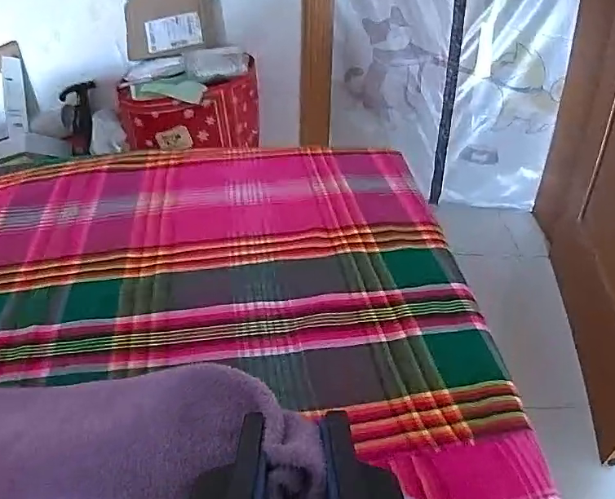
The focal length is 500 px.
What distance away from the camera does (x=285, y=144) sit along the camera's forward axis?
4.310ft

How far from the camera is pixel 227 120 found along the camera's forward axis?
1.04 m

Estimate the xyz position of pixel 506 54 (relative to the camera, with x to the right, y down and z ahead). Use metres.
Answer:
(0.622, -0.625, 1.408)

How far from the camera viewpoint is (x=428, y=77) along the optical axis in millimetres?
1467

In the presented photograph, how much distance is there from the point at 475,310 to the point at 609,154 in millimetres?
1105

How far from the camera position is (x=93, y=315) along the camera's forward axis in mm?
259

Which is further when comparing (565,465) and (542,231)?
(542,231)

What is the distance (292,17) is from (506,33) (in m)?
0.70

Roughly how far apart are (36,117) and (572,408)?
1.56m

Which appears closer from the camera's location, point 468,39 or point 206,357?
point 206,357

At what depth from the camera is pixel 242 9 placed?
3.643 feet

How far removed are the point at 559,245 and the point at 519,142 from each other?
0.40m

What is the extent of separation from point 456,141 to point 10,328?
1.55m

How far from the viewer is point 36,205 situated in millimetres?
355

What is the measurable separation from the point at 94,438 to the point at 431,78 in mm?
1533

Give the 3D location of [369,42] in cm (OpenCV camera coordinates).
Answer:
(18.4, -62.1, 140.3)

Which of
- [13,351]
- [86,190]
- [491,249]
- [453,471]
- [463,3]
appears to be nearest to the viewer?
[453,471]

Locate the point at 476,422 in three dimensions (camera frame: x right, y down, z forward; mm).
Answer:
(77, 77, 207)

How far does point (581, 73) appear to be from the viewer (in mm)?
1282

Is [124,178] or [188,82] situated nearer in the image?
[124,178]

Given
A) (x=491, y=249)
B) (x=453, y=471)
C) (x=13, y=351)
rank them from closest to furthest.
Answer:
(x=453, y=471) → (x=13, y=351) → (x=491, y=249)

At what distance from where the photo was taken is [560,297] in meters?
1.32

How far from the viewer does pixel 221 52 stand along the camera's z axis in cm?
99.6
